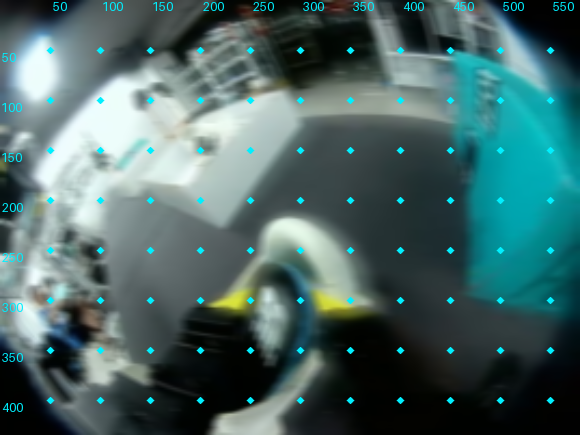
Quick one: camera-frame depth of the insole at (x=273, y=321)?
3.9 inches

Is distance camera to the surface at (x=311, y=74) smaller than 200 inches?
yep

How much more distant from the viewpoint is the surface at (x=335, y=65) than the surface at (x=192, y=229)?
100.2 inches

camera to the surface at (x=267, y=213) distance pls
11.1 inches

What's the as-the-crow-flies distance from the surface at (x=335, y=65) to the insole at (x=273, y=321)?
171.8 inches

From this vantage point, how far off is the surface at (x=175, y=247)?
13.2 inches

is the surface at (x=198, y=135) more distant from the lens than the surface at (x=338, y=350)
yep

